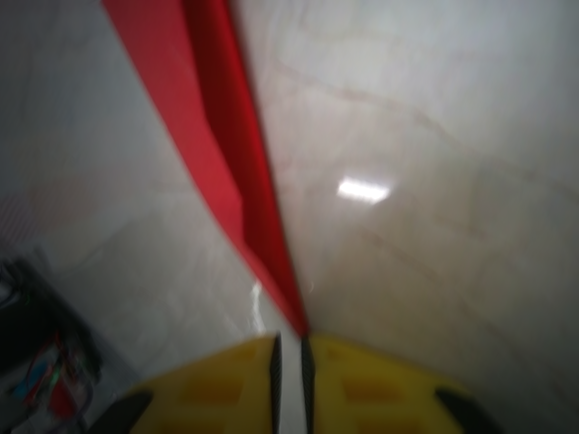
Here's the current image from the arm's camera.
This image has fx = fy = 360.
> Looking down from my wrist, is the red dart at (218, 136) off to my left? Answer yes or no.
Yes
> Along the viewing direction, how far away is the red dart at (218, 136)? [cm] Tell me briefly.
Close to 8.2cm.
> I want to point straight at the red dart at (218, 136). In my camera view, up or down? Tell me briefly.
I'd say up.
